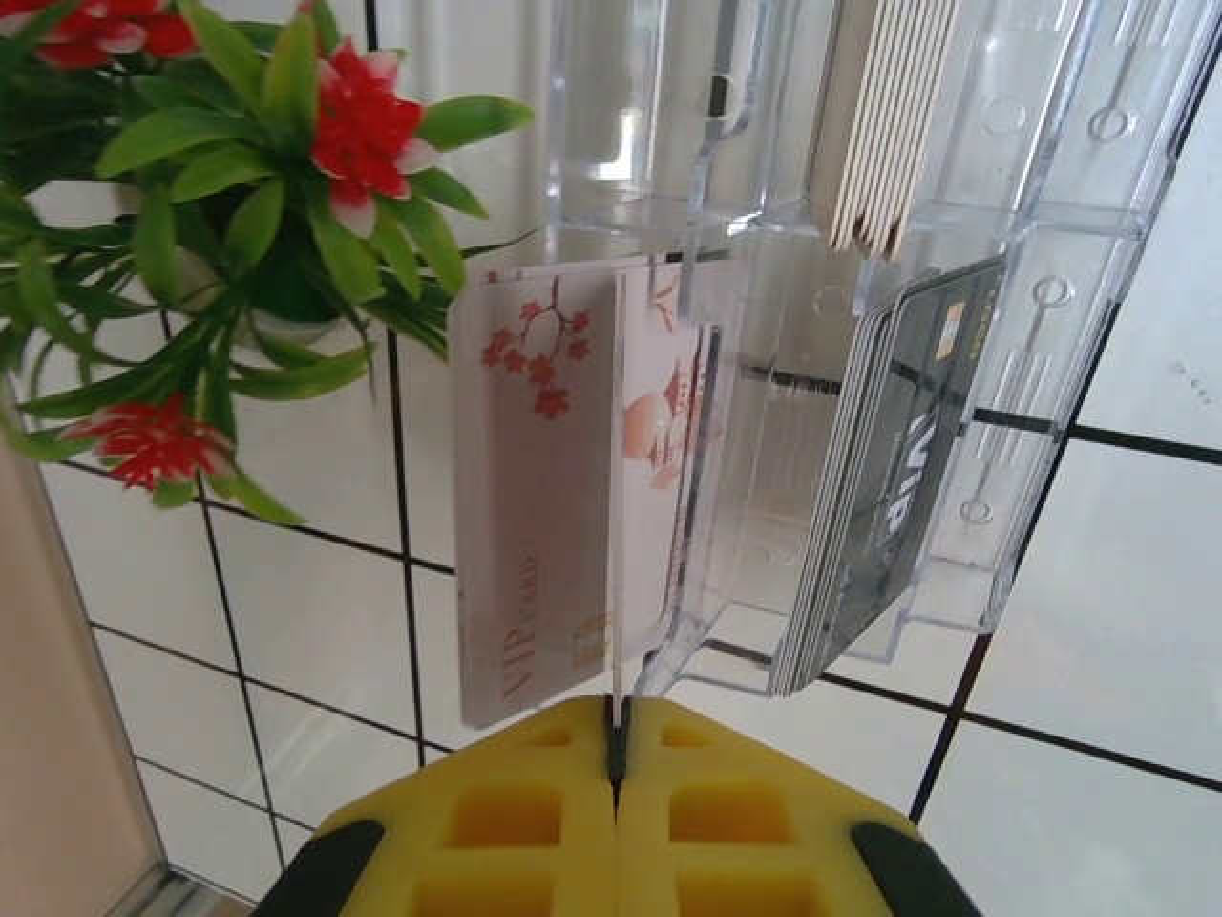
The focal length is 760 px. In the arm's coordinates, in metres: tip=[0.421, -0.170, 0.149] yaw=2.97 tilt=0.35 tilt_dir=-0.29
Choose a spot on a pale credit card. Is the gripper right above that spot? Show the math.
Pale credit card: pixel (535, 497)
Spot straight below the gripper: (783, 395)
Error right in the image ≈ -0.027 m
Error up in the image ≈ 0.013 m (measured parallel to the ground, though from here the point appears below the landing spot)
Image right, in the arm's axes = (cos(yaw), sin(yaw)) = (cos(2.97), sin(2.97)) = (-0.985, 0.171)
Image up, in the arm's axes = (-sin(yaw), cos(yaw)) = (-0.171, -0.985)
Move = error right · image right + error up · image up = -0.027 · (-0.985, 0.171) + 0.013 · (-0.171, -0.985) = (0.024, -0.017) m
Target = tip + move = (0.421, -0.170) + (0.024, -0.017) = (0.445, -0.187) m
Length of the move = √(0.024² + (-0.017)²) = 0.029 m
Lined up (within 0.02 m)? 0.029 ≥ 0.02, so no
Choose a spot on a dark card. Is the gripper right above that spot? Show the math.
Dark card: pixel (898, 459)
Spot straight below the gripper: (783, 395)
Error right in the image ≈ 0.031 m
Error up in the image ≈ 0.008 m (measured parallel to the ground, though from here the point appears below the landing spot)
Image right, in the arm's axes = (cos(yaw), sin(yaw)) = (cos(2.97), sin(2.97)) = (-0.985, 0.171)
Image up, in the arm's axes = (-sin(yaw), cos(yaw)) = (-0.171, -0.985)
Move = error right · image right + error up · image up = 0.031 · (-0.985, 0.171) + 0.008 · (-0.171, -0.985) = (-0.032, -0.003) m
Target = tip + move = (0.421, -0.170) + (-0.032, -0.003) = (0.389, -0.173) m
Length of the move = √((-0.032)² + (-0.003)²) = 0.032 m
Lined up (within 0.02 m)? 0.032 ≥ 0.02, so no
